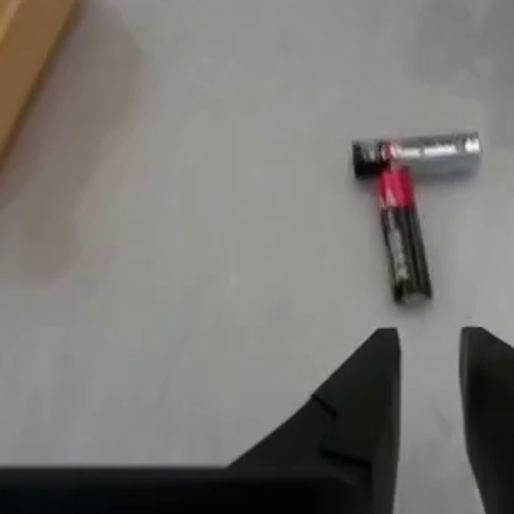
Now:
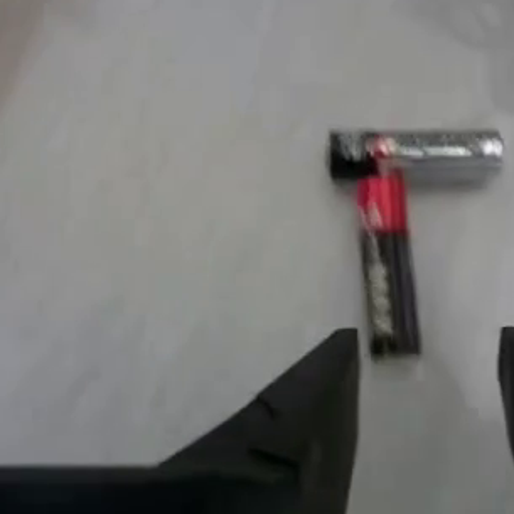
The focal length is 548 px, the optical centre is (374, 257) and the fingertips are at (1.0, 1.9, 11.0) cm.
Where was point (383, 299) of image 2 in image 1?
[400, 255]
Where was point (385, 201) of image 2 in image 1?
[397, 188]
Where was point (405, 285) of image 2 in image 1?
[415, 245]
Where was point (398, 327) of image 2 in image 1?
[413, 274]
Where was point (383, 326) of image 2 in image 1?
[401, 272]
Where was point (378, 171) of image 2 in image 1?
[390, 168]
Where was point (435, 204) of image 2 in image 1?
[434, 191]
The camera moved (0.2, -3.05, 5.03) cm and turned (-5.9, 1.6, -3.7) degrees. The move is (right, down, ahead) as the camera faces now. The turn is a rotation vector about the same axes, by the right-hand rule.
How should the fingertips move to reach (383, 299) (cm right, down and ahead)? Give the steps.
Same point in image 1: (400, 255)
Lens distortion: small
With the camera's turn undone = (400, 255) rotated by (5.9, -1.6, 3.7) degrees = (387, 200)
Shift in y = 200 - 299 = -99 px
Pixels from centre = 200 - 257 = -57 px
Depth = (focal length · move down - pixels from centre · move ahead) / shift = (548 · (-3.05) - (-57) · 5.03) / (-99) = (-1671.4 - (-286.71)) / (-99) = -1384.69 / (-99) = 14.0 cm
Right of the camera = (x - centre x) · depth / focal length = (383 - 374) · 14.0 / 548 = 0.2 cm
Down from the camera = (y - centre y) · depth / focal length = (299 - 257) · 14.0 / 548 = 1.1 cm
Offset = (right, down, depth) - fingertips = (0.2, 1.1, 14.0) - (1.0, 1.9, 11.0) = (-0.8, -0.8, 3.0) cm
Would closing now pinch that exact spot? no
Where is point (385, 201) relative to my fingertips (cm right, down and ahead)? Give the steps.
Same point in image 1: (397, 188)
Lens distortion: small
With the camera's turn undone = (397, 188) rotated by (5.9, -1.6, 3.7) degrees = (388, 131)
Shift in y = 131 - 201 = -70 px
Pixels from centre = 131 - 257 = -126 px
Depth = (focal length · move down - pixels from centre · move ahead) / shift = (548 · (-3.05) - (-126) · 5.03) / (-70) = (-1671.4 - (-633.78)) / (-70) = -1037.62 / (-70) = 14.8 cm
Right of the camera = (x - centre x) · depth / focal length = (385 - 374) · 14.8 / 548 = 0.3 cm
Down from the camera = (y - centre y) · depth / focal length = (201 - 257) · 14.8 / 548 = -1.5 cm
Offset = (right, down, depth) - fingertips = (0.3, -1.5, 14.8) - (1.0, 1.9, 11.0) = (-0.7, -3.4, 3.8) cm
Would closing now pinch that exact spot? no
